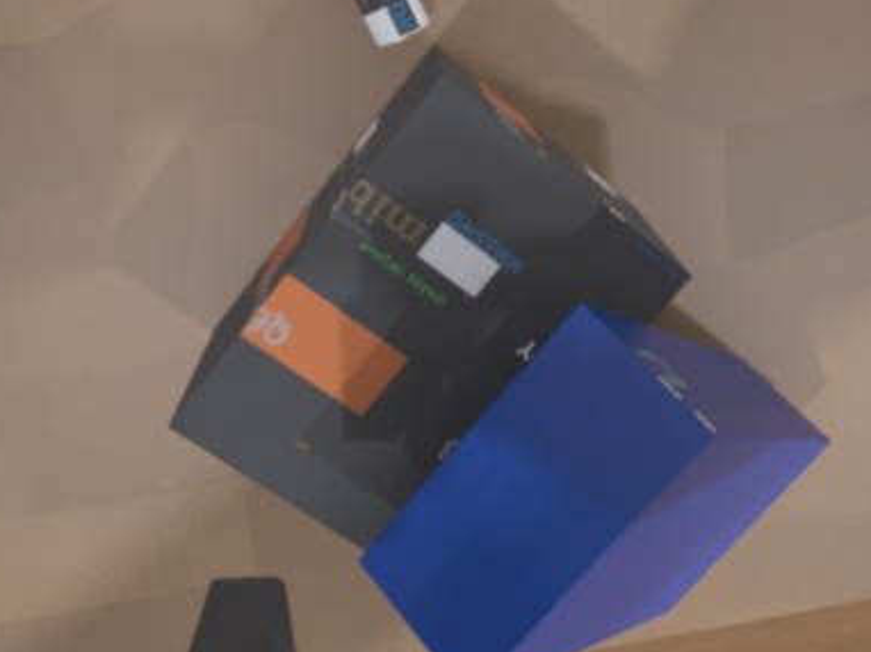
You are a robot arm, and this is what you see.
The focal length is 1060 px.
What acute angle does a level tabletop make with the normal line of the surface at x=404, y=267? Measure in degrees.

90

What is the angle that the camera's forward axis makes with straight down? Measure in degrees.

21

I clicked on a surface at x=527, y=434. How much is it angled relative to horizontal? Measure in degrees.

41

